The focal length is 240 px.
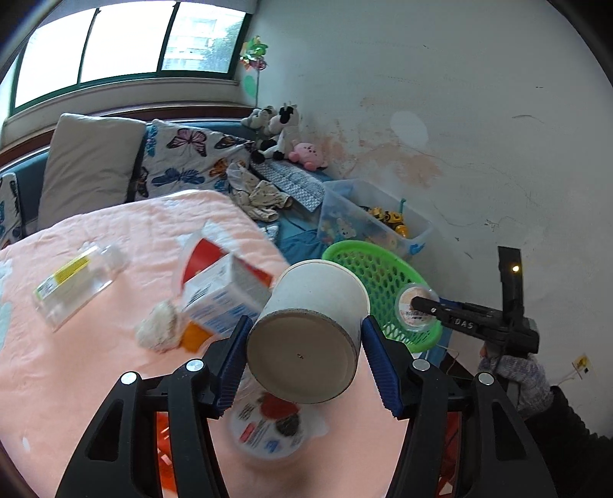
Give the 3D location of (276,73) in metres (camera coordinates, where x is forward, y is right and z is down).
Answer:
(1.239, -0.203, -1.286)

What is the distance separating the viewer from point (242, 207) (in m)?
1.04

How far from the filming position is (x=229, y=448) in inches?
6.54

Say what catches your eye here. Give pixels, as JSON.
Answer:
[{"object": "pink bed", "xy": [95, 375]}, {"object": "clear bottle", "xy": [74, 285]}]

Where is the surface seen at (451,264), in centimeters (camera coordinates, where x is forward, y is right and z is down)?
(90.5, 64.4, 1.4)

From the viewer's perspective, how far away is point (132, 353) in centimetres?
20.5

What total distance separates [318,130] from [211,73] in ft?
4.04

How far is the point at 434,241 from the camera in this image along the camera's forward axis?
3.083ft

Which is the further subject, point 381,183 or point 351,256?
point 381,183

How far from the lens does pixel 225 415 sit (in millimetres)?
181

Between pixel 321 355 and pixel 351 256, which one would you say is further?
pixel 351 256

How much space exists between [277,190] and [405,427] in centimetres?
111.4

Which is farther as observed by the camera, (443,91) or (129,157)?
(129,157)

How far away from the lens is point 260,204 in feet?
3.58

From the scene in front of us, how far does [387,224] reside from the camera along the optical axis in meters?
0.88

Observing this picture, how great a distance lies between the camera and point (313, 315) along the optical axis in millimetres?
95

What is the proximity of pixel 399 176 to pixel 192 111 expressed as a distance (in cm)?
131.4

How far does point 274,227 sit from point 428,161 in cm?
73.5
